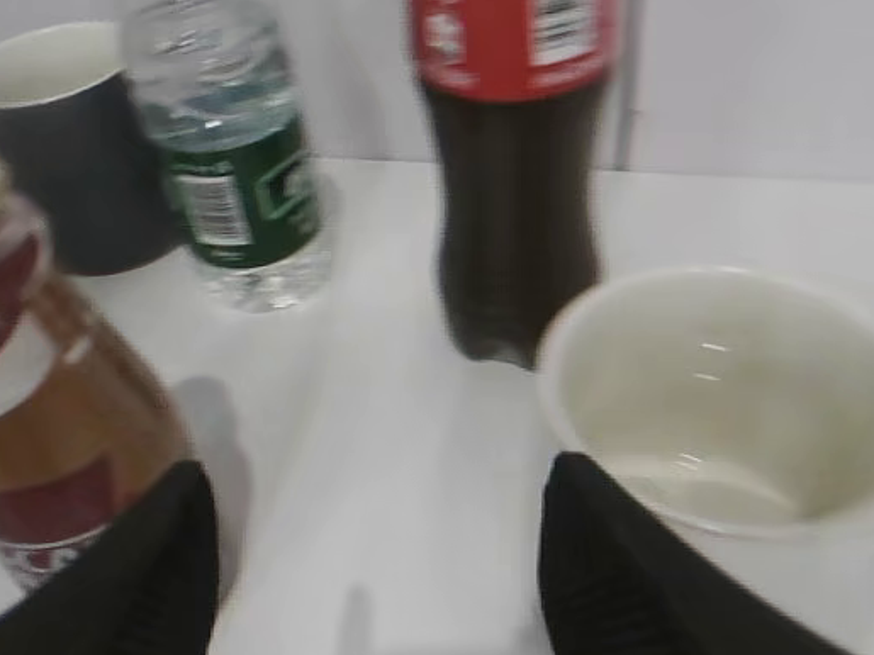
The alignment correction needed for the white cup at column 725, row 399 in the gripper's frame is 9.5 centimeters to the right and 3.3 centimeters down.
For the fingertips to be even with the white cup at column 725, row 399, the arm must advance 9.9 centimeters.
